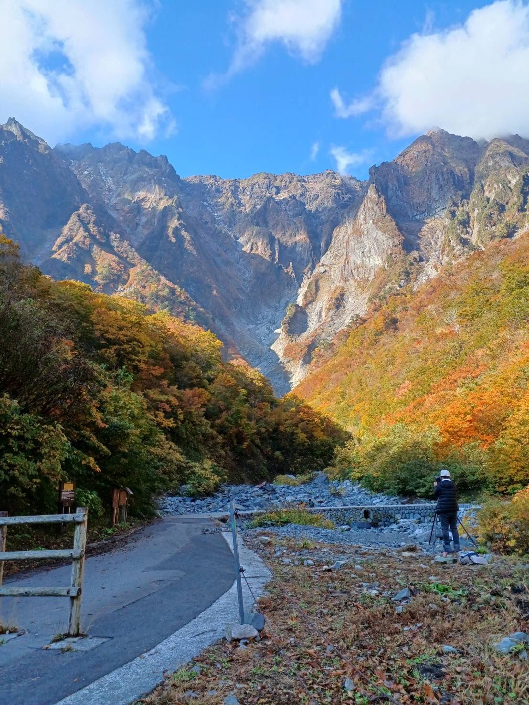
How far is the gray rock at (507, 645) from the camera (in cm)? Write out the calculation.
Edge pixels: (498, 652), (514, 639)
Physical size ~ 17.1 cm
Size in the image = sqrt((514 - 498)**2 + (652 - 639)**2) = 21 px
Focal length ~ 450 px
Distance = focal length * physical size / size in the image = 450 * 17.1 / 21 = 366.4 cm
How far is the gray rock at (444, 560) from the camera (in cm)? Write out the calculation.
Edge pixels: (433, 560), (456, 560)
Physical size ~ 38.6 cm
Size in the image = 456 - 433 = 23 px
Distance = focal length * physical size / size in the image = 450 * 38.6 / 23 = 755.2 cm
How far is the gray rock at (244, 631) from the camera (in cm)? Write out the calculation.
Edge pixels: (225, 634), (258, 632)
Physical size ~ 31.2 cm
Size in the image = sqrt((258 - 225)**2 + (634 - 632)**2) = 33 px
Distance = focal length * physical size / size in the image = 450 * 31.2 / 33 = 425.5 cm
